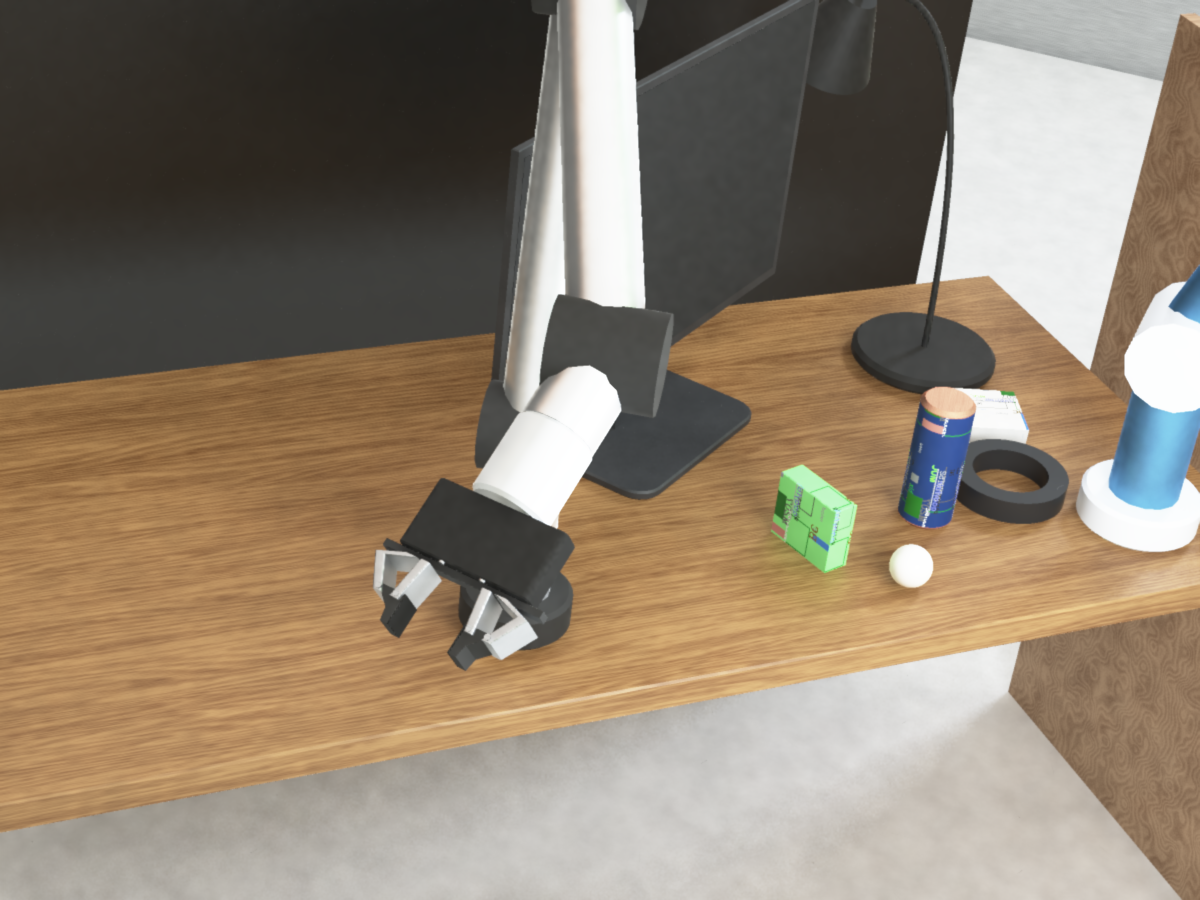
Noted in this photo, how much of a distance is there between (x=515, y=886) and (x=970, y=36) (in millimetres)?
2945

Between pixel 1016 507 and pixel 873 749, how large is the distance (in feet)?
2.721

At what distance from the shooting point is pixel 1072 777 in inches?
116.17

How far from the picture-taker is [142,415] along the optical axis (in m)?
2.215

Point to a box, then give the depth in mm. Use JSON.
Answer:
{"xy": [813, 518], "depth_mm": 2098}

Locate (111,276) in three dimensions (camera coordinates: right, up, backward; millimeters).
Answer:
(-514, 183, -2388)

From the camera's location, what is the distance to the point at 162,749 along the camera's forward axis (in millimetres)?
1811

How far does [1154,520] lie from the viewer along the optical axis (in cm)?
217.6

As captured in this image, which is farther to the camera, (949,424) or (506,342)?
(949,424)

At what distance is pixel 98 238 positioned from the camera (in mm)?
2358

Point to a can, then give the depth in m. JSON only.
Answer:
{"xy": [936, 457], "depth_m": 2.137}

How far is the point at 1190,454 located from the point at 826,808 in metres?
0.856

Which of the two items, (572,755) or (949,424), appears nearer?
(949,424)

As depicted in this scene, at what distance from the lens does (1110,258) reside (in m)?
4.223

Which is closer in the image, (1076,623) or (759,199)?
(1076,623)

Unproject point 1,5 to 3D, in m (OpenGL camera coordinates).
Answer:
(-0.576, 0.428, -2.184)

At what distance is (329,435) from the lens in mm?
2219

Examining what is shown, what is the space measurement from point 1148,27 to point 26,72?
326.4 centimetres

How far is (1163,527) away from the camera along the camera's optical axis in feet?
7.132
